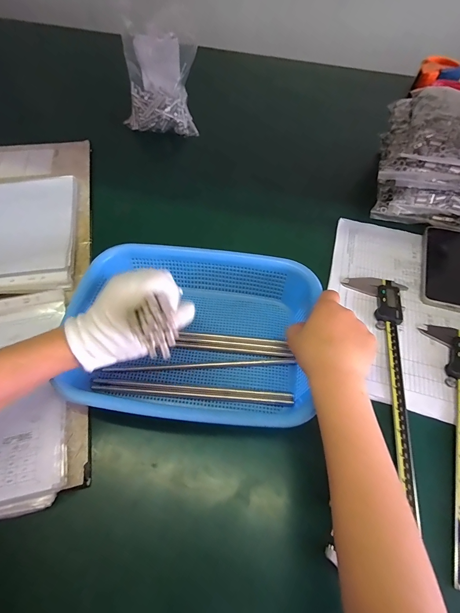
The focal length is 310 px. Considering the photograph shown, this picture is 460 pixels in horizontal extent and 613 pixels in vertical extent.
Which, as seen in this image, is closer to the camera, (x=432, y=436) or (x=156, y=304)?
(x=156, y=304)

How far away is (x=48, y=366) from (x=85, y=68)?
1254 mm

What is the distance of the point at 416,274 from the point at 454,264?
13.4 centimetres

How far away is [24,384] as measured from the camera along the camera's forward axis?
10.61 inches

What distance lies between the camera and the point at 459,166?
1.430 feet

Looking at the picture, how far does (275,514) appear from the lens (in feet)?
1.02

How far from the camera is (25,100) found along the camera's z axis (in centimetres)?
100.7

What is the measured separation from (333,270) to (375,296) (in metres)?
0.07

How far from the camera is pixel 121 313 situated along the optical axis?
0.28m

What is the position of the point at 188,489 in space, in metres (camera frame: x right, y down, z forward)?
(-0.043, 0.192, 0.326)

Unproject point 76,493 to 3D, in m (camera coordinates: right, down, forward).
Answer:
(-0.160, 0.195, 0.323)

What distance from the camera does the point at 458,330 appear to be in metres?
0.42

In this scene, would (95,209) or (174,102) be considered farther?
(174,102)

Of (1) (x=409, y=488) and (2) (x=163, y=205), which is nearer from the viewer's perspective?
(1) (x=409, y=488)

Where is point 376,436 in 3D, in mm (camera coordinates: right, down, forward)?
(119, 105, 251)

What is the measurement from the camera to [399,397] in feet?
1.22

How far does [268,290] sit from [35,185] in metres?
0.43

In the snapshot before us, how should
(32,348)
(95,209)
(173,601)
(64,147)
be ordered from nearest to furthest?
(32,348), (173,601), (95,209), (64,147)

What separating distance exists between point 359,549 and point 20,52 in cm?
136.5

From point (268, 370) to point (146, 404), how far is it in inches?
6.18

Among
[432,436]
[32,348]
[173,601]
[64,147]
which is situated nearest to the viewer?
[32,348]

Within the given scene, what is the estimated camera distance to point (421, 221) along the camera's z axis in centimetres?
52.0

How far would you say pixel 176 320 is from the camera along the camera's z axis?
0.975 feet
